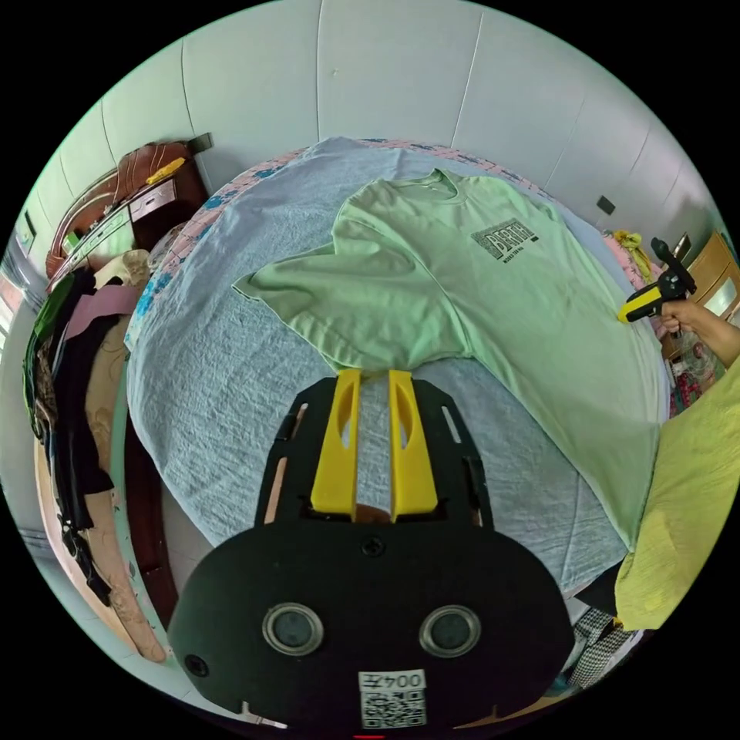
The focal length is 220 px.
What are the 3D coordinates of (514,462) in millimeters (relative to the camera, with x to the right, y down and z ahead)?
(167, 100, 216)

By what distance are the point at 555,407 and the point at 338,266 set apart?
36.5 centimetres

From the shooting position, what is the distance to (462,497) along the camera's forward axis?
6.2 cm

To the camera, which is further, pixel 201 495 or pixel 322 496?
pixel 201 495

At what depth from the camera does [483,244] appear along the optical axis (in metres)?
0.35

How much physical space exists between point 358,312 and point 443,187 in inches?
20.36

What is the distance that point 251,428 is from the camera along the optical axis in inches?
8.44

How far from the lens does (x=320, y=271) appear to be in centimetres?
27.7

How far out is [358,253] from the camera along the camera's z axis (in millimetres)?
296

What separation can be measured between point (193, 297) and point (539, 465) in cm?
54.8

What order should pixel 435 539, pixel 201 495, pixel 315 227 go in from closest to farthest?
1. pixel 435 539
2. pixel 201 495
3. pixel 315 227

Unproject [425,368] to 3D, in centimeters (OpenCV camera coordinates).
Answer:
(6.0, -1.0, 24.9)

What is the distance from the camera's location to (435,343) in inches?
9.90

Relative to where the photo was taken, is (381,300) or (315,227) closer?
(381,300)

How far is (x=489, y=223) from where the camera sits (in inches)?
15.36

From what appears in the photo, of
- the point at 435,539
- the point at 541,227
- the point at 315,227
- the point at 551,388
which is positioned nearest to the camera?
the point at 435,539

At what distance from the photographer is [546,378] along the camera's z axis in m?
0.25

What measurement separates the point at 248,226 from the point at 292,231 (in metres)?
0.10

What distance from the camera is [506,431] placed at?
0.23m

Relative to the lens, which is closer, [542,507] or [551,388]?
[542,507]

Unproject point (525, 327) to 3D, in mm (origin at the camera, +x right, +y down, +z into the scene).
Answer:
(232, -76, 282)

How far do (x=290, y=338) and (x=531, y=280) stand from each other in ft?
1.42

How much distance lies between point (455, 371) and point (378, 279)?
16.1 centimetres
